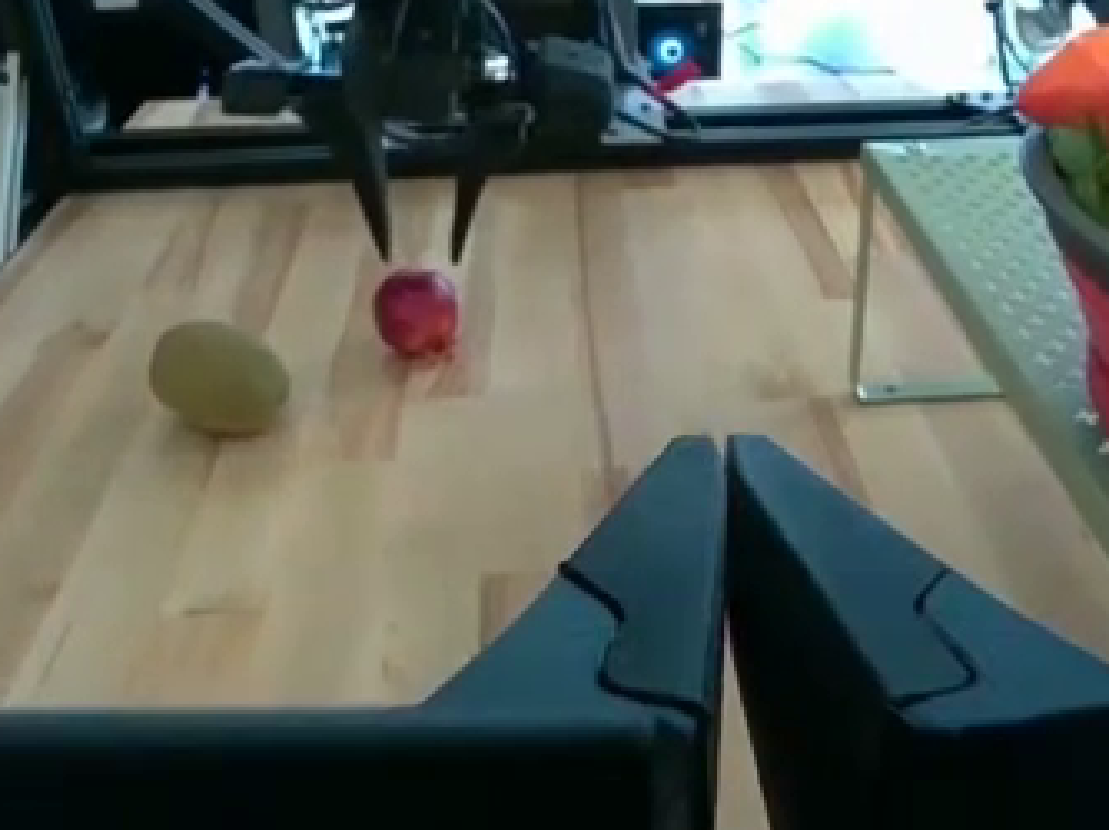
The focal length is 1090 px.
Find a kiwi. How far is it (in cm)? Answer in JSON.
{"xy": [217, 376], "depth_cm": 51.4}
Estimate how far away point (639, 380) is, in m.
0.58
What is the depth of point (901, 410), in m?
0.55
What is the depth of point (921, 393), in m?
0.56
